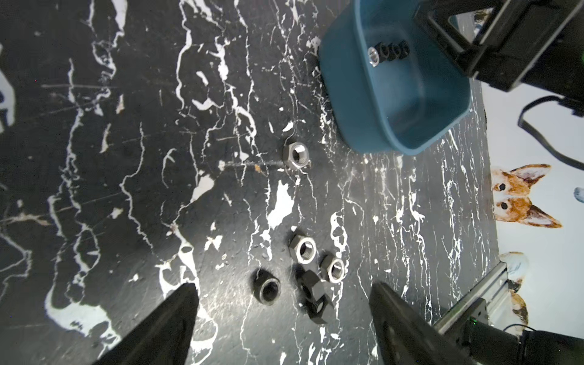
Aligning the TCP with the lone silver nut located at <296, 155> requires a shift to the right.
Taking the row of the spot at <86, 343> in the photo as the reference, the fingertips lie above it.
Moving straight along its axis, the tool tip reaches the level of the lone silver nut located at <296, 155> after 13.3 centimeters.
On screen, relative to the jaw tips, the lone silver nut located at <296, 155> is higher.
